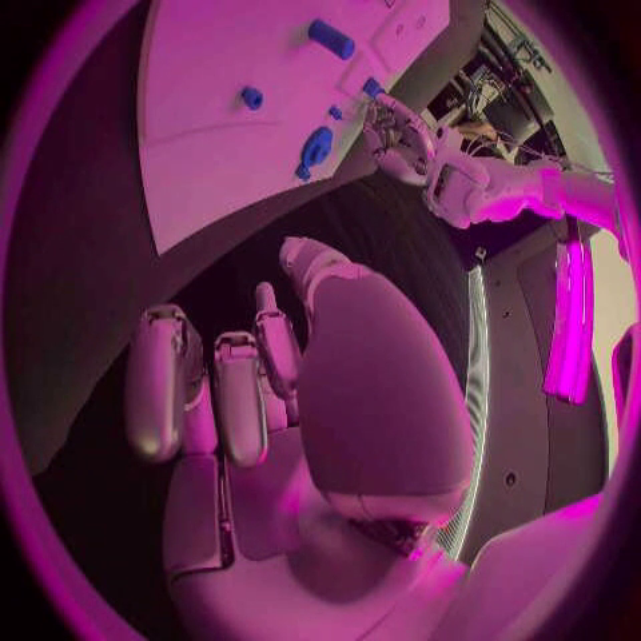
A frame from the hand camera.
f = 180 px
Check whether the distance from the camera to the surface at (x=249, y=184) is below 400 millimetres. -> Yes
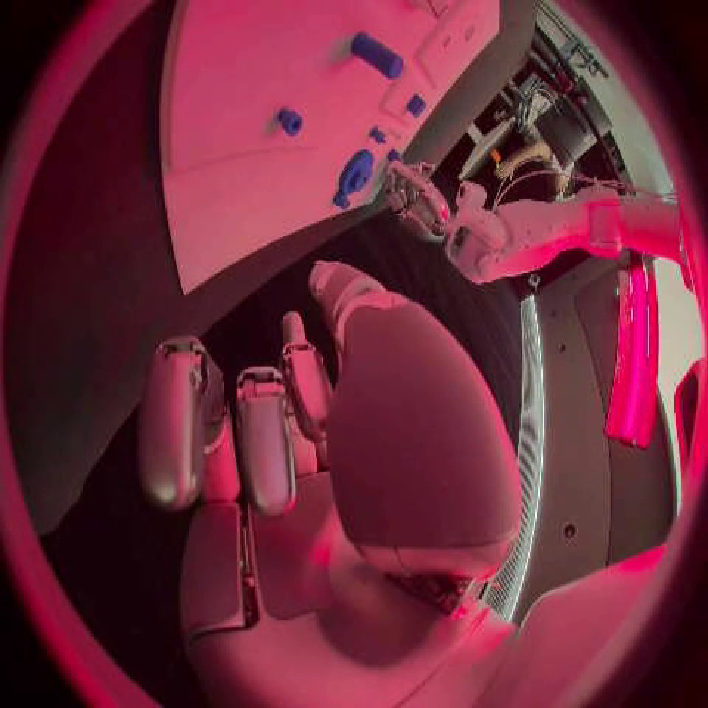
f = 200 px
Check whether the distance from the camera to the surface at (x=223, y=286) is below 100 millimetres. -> No
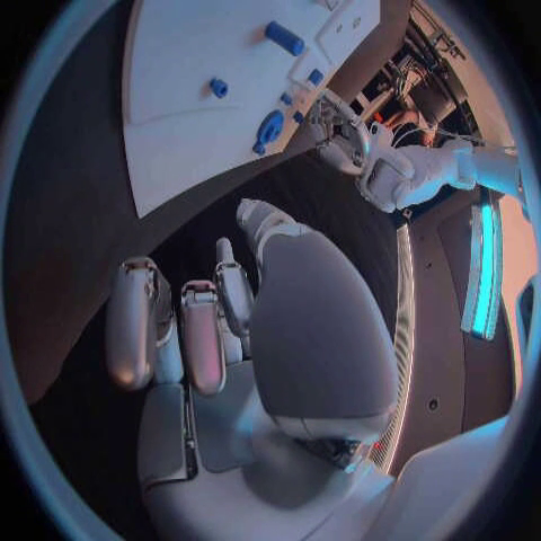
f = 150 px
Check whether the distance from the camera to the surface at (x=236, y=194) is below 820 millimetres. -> Yes
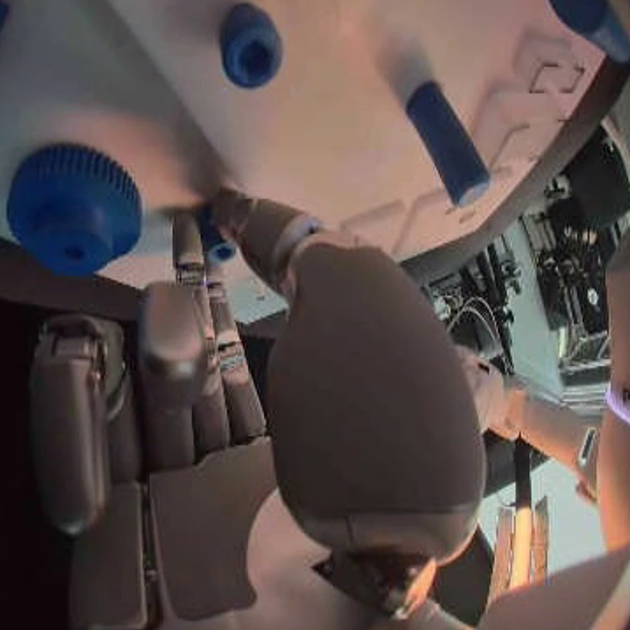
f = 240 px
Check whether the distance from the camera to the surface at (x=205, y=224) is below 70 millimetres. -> No
